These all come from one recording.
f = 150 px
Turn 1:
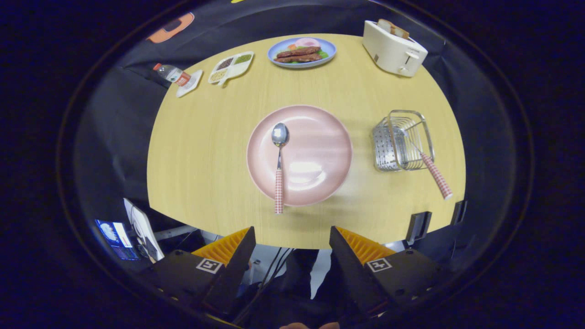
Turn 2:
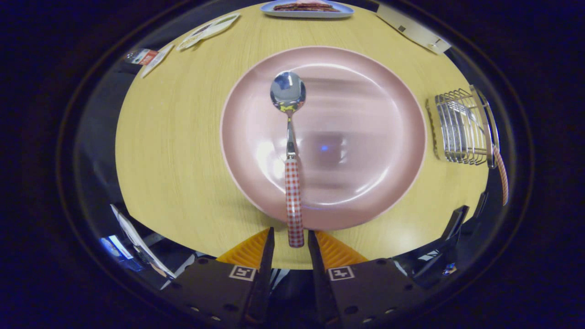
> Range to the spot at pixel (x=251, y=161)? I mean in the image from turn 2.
Roughly 14.1cm
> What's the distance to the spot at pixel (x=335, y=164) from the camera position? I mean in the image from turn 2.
Roughly 14.4cm
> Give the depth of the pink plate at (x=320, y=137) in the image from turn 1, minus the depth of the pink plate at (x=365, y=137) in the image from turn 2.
14.2cm
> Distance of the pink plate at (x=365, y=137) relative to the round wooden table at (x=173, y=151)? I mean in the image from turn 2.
Roughly 25.2cm
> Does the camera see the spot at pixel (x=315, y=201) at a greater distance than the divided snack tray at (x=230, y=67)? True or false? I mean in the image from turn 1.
False
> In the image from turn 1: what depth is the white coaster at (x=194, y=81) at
Roughly 36.1cm
